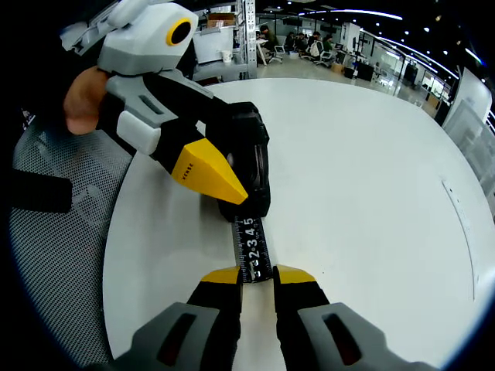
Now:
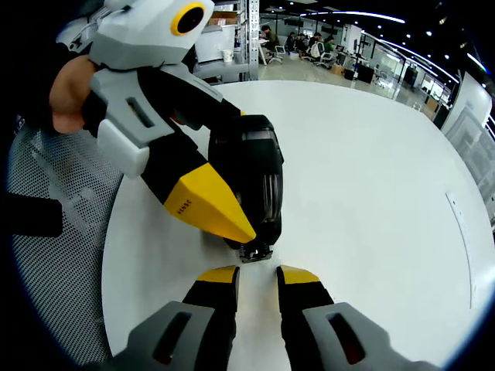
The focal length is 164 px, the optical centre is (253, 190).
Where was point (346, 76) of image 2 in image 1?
[346, 75]
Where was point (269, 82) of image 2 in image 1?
[266, 79]
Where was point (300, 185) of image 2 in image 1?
[295, 171]
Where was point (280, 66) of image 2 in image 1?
[280, 66]
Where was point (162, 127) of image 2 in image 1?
[169, 114]
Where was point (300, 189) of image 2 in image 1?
[295, 175]
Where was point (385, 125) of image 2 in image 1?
[381, 118]
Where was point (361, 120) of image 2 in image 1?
[357, 113]
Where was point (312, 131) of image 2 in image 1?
[307, 124]
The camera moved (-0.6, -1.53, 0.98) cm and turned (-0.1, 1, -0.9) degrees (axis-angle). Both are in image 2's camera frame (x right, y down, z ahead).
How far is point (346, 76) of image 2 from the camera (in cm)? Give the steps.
In image 1: (346, 75)
Lens distortion: too large to triangulate
Depth by eye ≈ 306.9 cm
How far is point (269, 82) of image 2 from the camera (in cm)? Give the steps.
In image 1: (266, 79)
Lens distortion: too large to triangulate
Depth by eye ≈ 37.1 cm
